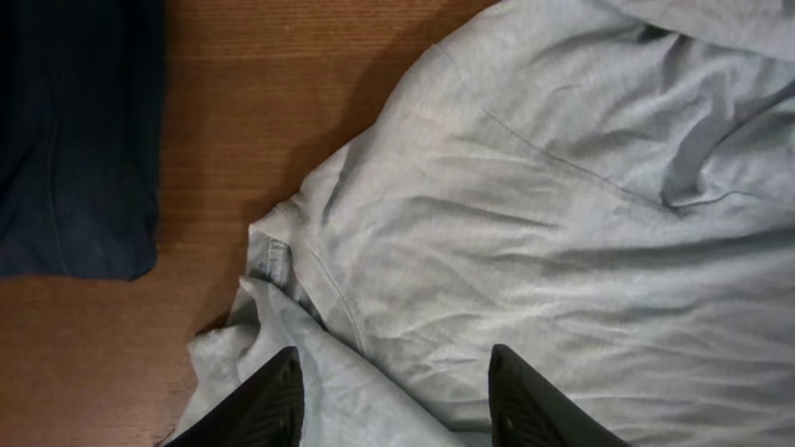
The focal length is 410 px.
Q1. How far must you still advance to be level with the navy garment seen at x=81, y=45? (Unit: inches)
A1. 4.7 in ahead.

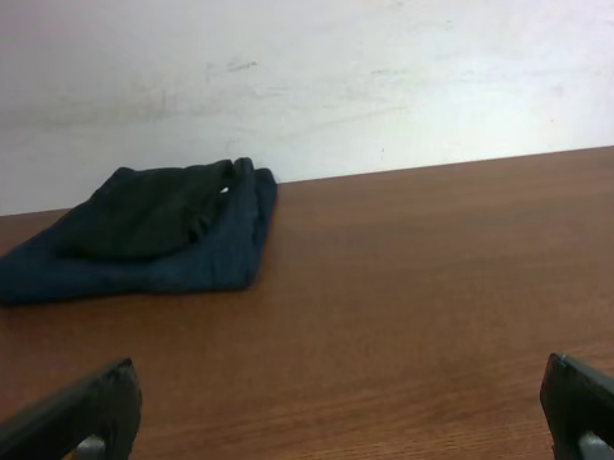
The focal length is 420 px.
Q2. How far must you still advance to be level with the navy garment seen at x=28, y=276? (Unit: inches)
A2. 10.3 in ahead.

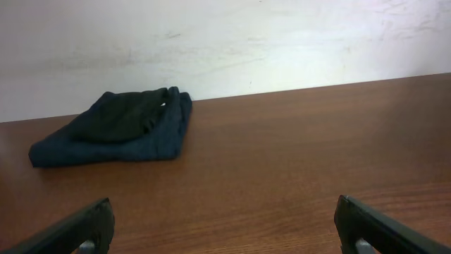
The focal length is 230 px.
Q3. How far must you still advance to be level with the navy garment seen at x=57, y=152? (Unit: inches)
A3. 10.4 in ahead.

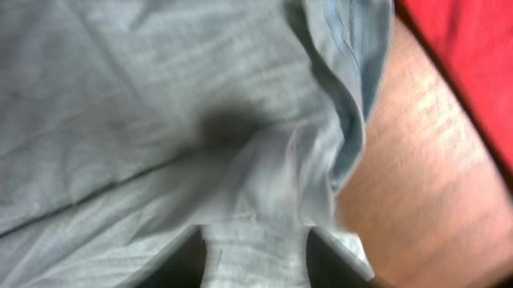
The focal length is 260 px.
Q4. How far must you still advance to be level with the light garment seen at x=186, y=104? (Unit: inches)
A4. 3.7 in ahead.

